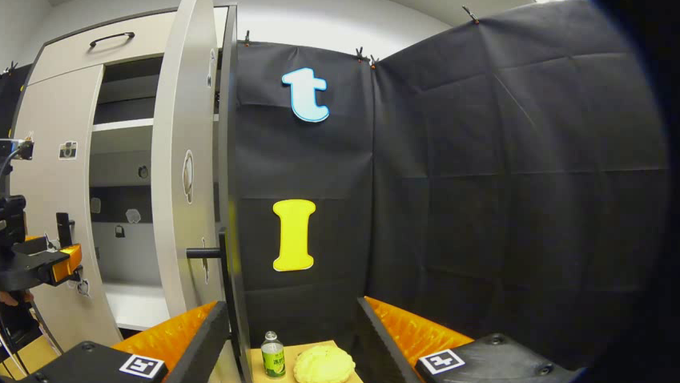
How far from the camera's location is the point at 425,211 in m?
0.929

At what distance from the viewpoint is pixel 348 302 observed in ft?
3.498

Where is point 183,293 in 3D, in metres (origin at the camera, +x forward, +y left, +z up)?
(0.151, 0.111, -0.088)

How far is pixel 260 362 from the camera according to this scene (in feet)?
2.061

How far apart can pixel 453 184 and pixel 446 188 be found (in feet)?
0.110

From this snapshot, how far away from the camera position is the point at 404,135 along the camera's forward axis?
1.018 m

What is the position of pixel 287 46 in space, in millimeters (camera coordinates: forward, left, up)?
(990, 207, 747)

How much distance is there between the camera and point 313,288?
3.248ft

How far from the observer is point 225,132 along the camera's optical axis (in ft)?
1.148

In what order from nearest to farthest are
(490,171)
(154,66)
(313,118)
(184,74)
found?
(184,74)
(154,66)
(490,171)
(313,118)

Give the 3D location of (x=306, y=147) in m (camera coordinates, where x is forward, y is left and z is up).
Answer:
(0.988, 0.128, 0.193)

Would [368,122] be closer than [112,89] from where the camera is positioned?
No

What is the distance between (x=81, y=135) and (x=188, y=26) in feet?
1.065

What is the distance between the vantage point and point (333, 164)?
104.0cm

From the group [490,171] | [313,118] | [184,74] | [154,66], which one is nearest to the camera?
[184,74]

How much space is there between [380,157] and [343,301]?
73.5cm

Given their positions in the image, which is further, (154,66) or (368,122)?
(368,122)

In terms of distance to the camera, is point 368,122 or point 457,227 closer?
point 457,227

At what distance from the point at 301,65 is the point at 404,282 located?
1126mm

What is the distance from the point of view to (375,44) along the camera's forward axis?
124.0 cm

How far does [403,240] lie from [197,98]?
93.7 cm

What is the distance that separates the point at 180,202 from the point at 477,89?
0.905 metres

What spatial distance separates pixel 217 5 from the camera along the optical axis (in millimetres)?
384
